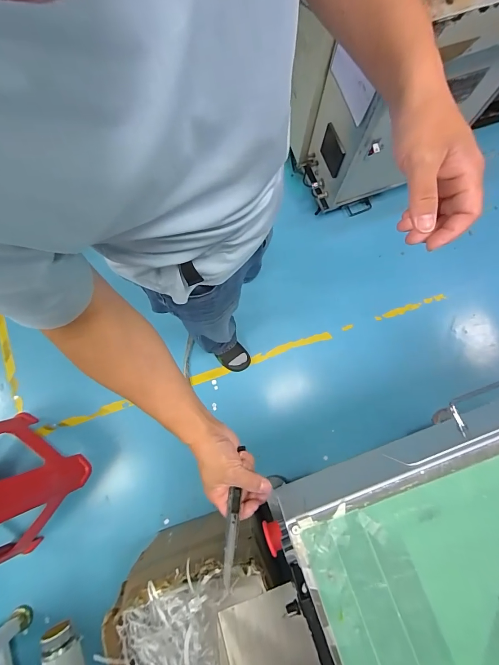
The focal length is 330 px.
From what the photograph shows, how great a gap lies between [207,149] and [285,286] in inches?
52.62

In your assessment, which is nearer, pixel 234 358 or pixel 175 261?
pixel 175 261

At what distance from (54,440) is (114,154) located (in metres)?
1.410

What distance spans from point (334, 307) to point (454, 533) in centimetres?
135.8

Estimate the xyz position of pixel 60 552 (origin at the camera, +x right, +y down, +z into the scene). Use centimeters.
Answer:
(-66.8, 78.0, 116.0)

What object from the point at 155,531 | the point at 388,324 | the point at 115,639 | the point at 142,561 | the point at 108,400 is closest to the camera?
the point at 115,639

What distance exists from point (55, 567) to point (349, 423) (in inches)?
51.21

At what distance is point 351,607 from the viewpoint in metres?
0.311

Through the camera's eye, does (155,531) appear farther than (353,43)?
Yes

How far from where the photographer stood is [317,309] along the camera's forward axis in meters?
1.619

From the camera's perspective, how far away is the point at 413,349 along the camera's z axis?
1.581 meters

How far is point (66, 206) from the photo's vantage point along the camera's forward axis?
0.705ft

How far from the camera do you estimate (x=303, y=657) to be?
0.511 metres

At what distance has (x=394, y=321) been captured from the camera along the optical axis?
5.505 feet

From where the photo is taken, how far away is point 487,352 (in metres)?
1.443

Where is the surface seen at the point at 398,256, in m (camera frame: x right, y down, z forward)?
(0.709, -0.360, 1.560)

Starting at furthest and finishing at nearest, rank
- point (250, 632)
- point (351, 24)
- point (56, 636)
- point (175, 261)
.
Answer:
point (56, 636) → point (250, 632) → point (175, 261) → point (351, 24)

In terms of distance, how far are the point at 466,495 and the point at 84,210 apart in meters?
0.430

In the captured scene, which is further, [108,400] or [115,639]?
[108,400]

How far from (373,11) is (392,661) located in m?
0.582

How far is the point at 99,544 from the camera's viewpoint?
1.177m

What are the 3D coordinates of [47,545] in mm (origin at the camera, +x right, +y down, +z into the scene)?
(-720, 761, 1172)

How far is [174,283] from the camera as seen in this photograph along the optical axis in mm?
489
